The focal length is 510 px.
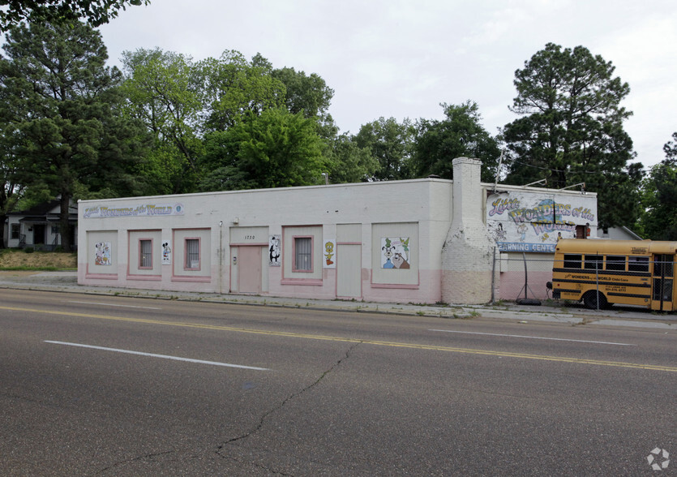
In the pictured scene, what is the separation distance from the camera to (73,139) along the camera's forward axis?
39031 mm

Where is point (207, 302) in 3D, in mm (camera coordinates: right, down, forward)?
(-5139, 2538, 19984)

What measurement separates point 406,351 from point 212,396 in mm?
4031

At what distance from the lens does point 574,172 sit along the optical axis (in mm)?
37531

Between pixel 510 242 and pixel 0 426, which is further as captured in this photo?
pixel 510 242

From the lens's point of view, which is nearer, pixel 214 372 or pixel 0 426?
pixel 0 426

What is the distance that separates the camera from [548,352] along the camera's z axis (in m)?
9.31

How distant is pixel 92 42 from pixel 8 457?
144 feet

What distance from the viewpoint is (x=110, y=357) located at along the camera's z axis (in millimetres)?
8367

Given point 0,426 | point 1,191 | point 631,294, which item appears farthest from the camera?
point 1,191

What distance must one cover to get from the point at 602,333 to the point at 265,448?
35.7 feet

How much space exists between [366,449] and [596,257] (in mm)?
16495

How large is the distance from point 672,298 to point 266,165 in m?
23.6

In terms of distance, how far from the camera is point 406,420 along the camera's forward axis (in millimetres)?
5414

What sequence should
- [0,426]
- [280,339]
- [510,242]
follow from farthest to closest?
1. [510,242]
2. [280,339]
3. [0,426]

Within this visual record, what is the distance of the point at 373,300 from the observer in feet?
66.7

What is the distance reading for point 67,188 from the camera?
3922cm

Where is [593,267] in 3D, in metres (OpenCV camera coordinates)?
(9.28, 1.05, 18.50)

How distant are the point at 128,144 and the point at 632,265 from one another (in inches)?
1474

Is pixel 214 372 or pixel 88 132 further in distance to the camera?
pixel 88 132

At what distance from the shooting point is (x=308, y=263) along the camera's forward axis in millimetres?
21844

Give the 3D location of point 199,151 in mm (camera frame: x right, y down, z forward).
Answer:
(-13023, -8140, 47406)

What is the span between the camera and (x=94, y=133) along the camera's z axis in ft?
125
